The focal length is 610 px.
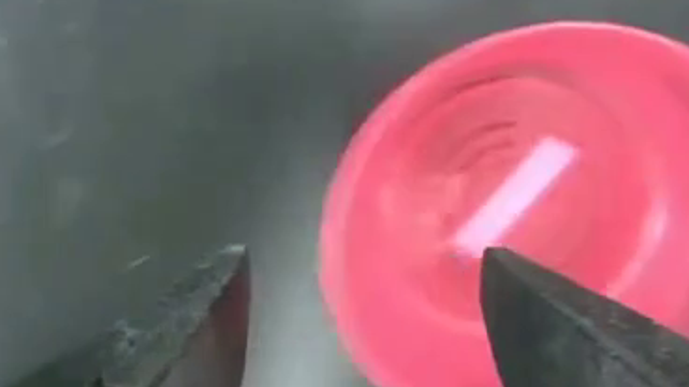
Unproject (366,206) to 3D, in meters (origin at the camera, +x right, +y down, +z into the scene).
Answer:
(0.007, 0.004, 0.205)

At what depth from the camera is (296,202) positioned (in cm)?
23.4

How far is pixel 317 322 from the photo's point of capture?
0.824 ft

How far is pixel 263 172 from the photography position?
0.23 metres

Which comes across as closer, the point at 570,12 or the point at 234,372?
the point at 234,372

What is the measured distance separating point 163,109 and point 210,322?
0.520ft

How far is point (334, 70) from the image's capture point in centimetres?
21.5

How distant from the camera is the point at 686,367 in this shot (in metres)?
0.07

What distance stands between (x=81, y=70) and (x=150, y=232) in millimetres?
67

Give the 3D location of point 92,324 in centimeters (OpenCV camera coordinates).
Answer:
(-10.5, 5.4, 24.8)

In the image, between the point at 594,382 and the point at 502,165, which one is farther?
the point at 502,165

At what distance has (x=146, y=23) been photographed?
0.21 m

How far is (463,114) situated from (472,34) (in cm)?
3.1

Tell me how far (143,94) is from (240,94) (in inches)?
1.42

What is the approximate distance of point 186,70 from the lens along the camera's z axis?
215 mm

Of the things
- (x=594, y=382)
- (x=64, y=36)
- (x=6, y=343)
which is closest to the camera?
(x=594, y=382)

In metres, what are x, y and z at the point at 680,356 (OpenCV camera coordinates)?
(0.037, 0.018, 0.069)

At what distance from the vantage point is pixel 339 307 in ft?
0.67

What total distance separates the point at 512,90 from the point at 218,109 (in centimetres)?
10.3

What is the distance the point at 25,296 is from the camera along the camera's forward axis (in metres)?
0.24

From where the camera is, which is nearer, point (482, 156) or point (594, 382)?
point (594, 382)

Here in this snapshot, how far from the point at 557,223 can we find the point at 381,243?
2.51 inches

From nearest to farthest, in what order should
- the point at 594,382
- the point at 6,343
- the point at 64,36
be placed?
the point at 594,382, the point at 64,36, the point at 6,343
